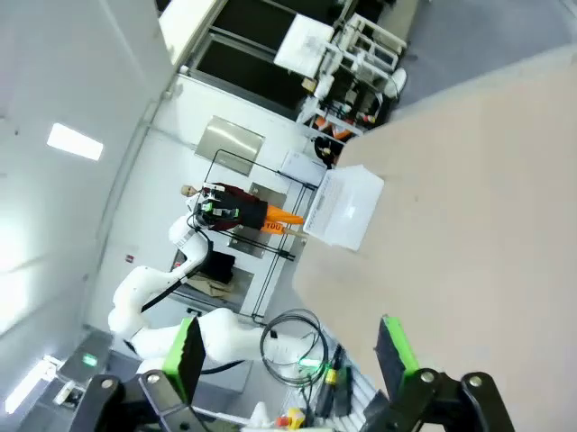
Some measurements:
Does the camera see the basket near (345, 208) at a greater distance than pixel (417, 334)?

Yes

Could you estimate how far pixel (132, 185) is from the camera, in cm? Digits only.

394.4

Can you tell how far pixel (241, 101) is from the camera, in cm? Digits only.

412.8

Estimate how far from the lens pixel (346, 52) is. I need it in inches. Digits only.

111.5

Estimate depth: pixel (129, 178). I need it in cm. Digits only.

392.3

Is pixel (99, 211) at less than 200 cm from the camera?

No

